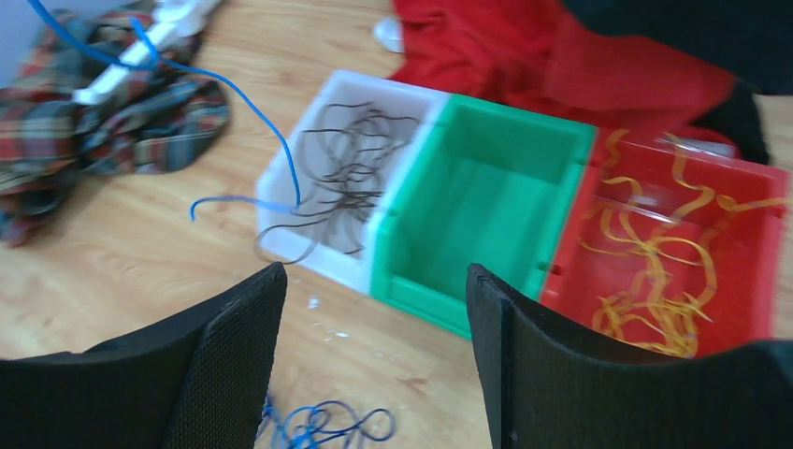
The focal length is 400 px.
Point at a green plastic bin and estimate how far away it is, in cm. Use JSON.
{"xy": [483, 201], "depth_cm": 38.1}
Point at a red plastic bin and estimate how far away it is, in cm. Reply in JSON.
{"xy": [590, 275], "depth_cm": 32.6}
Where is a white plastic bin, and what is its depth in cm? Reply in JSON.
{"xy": [403, 100], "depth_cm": 36.9}
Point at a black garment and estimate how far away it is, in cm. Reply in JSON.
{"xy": [733, 33], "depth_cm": 15.8}
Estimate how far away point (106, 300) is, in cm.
41.8
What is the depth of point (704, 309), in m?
0.276
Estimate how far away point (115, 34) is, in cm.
54.6
